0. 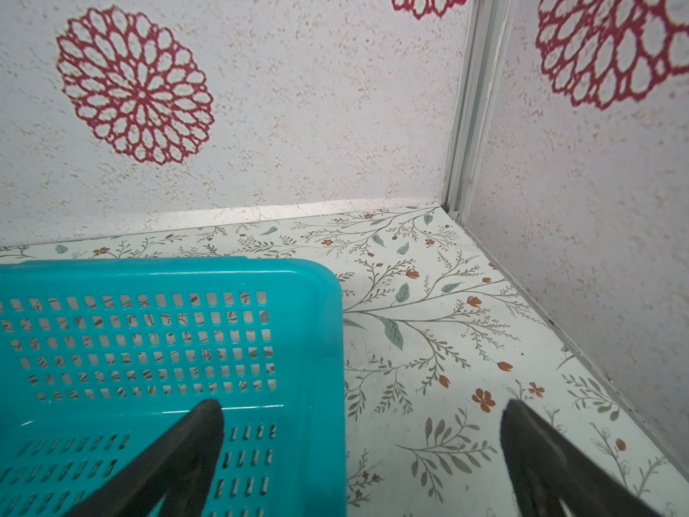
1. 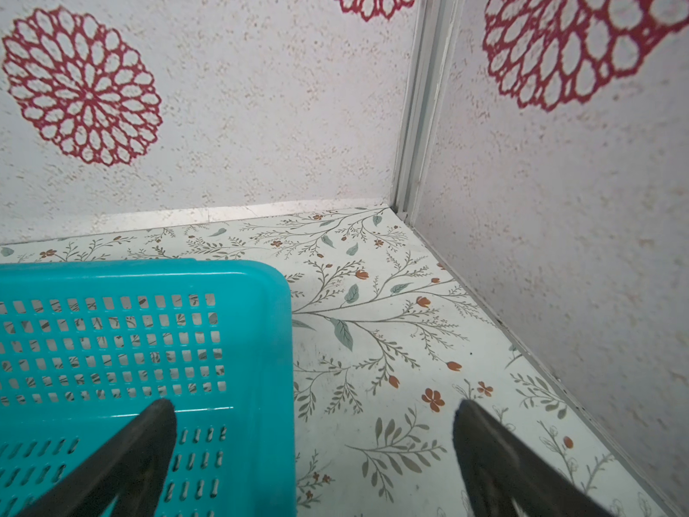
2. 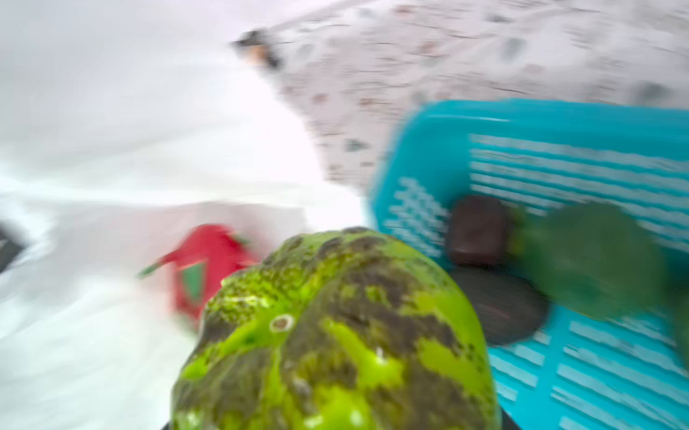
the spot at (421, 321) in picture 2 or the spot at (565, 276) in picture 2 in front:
the spot at (421, 321) in picture 2
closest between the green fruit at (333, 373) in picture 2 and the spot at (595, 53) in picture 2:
the green fruit at (333, 373) in picture 2
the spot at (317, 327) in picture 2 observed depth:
6.0 centimeters
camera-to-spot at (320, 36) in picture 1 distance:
39.4 centimeters
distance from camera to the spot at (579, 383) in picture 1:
30.6 centimeters
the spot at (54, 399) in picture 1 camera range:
18.0 centimeters
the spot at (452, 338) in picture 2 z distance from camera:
6.3 centimeters
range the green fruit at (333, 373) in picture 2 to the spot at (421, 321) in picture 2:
2.0 centimeters
